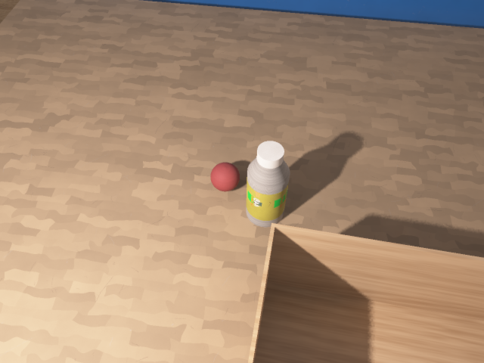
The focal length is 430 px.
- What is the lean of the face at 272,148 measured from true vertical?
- about 90°
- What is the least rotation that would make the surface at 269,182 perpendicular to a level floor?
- about 27°
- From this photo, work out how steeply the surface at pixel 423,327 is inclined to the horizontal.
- about 0°
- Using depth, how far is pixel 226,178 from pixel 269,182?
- about 0.090 m
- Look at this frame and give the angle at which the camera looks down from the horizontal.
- about 52°
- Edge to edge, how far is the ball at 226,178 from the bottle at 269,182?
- about 0.023 m
